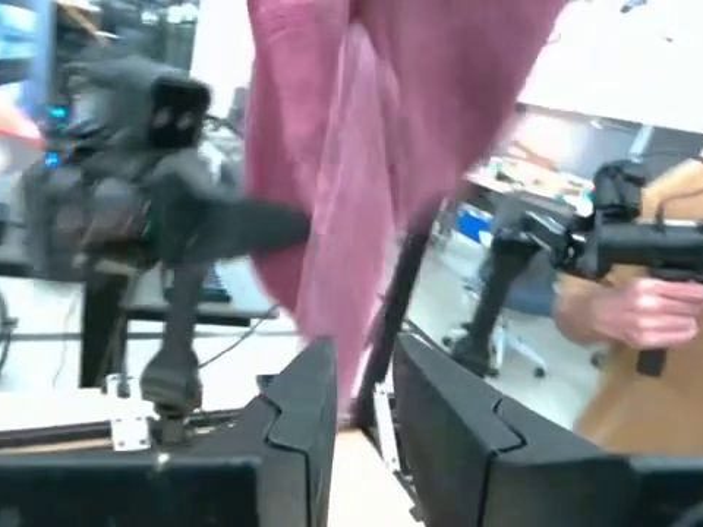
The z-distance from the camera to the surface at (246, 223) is 23.3 cm.
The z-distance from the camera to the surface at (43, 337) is 221.1 cm.
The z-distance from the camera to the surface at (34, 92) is 121.9 cm.
